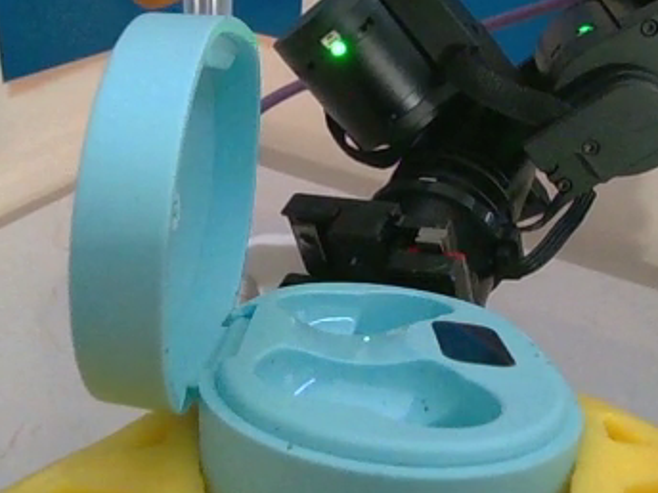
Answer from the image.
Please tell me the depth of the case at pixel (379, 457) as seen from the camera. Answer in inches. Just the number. 2.5
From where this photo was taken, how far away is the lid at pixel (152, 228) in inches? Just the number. 2.4
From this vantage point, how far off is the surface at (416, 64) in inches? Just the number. 11.3
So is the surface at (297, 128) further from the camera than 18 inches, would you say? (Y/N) Y
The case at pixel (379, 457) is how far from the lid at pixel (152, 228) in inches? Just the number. 1.0
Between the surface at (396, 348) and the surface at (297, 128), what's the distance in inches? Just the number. 33.4
